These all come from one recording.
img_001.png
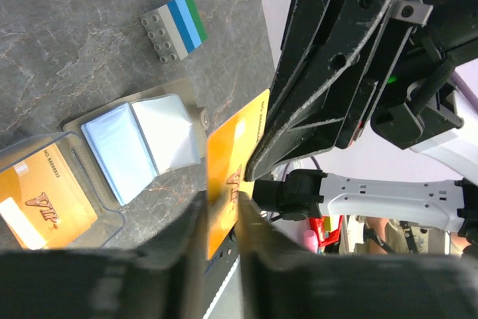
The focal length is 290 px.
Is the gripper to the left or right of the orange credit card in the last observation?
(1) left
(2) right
2
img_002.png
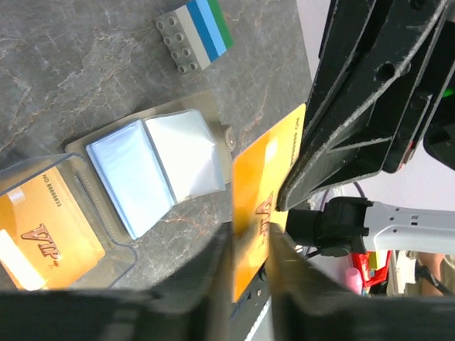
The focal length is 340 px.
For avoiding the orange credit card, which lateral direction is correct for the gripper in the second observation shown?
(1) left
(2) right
2
